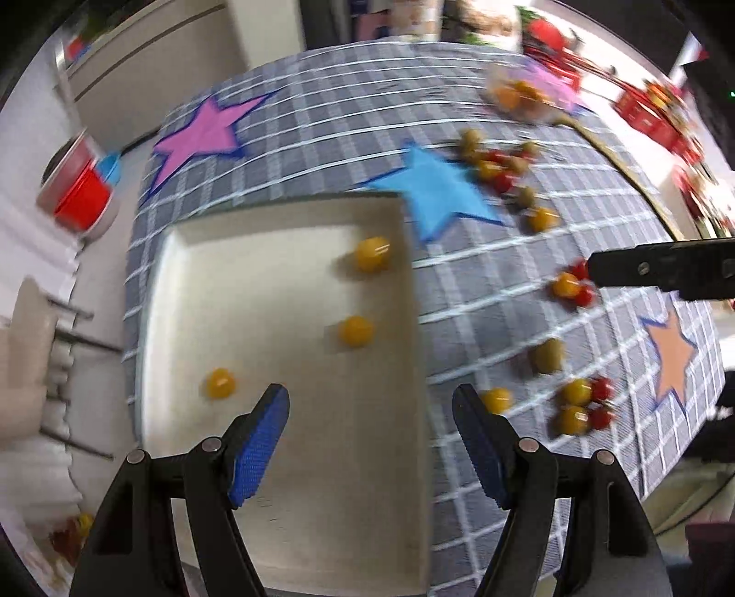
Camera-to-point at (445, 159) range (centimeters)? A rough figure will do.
roughly 25 centimeters
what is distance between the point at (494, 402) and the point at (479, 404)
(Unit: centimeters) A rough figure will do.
roughly 9 centimeters
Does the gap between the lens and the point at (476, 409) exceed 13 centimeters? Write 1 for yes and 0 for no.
0
